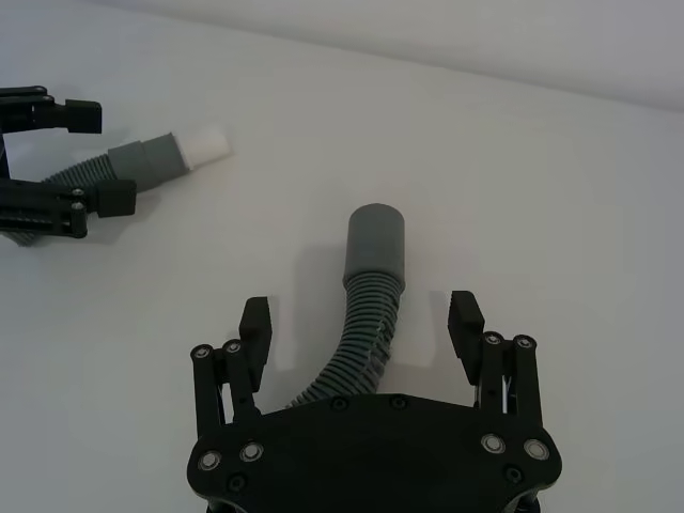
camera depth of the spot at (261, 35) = 32.5 centimeters
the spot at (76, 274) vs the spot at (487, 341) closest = the spot at (487, 341)
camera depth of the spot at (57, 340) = 18.5 centimeters
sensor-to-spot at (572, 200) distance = 21.4 centimeters
